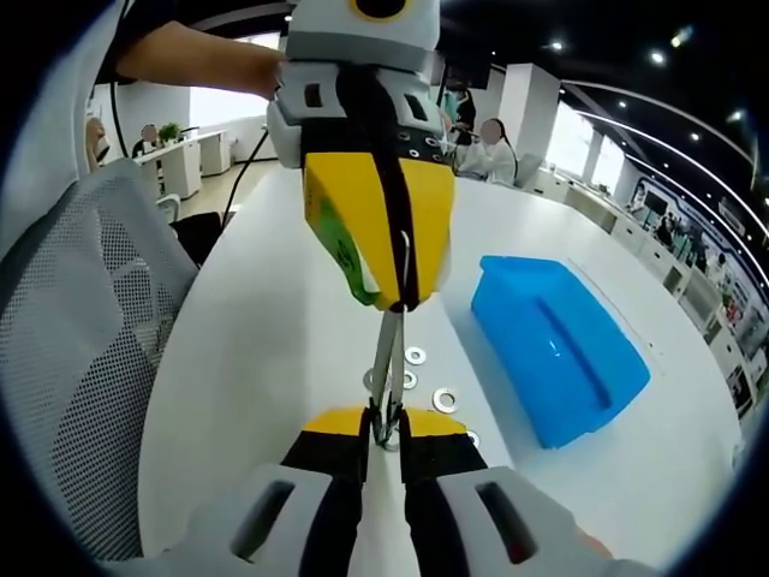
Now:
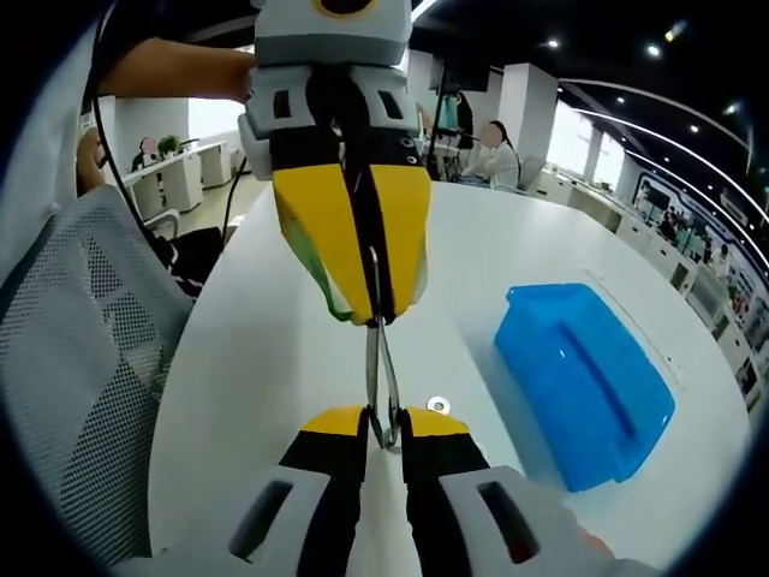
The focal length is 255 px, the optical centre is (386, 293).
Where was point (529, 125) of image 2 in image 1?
[529, 124]
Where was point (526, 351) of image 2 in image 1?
[500, 315]
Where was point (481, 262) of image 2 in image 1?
[466, 244]
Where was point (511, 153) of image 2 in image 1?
[508, 150]
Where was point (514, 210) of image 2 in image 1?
[505, 203]
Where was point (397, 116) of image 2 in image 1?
moved
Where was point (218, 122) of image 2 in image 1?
[217, 112]
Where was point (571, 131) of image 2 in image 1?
[572, 133]
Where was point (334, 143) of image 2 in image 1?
moved
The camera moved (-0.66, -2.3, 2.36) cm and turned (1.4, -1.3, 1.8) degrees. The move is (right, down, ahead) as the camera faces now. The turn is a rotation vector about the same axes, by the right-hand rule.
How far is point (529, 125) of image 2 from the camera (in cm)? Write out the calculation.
Match in image 1: (529, 124)
Lens distortion: too large to triangulate
Depth ≈ 285.0 cm
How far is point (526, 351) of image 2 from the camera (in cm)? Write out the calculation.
Match in image 1: (500, 315)
Lens distortion: too large to triangulate
Depth ≈ 16.3 cm
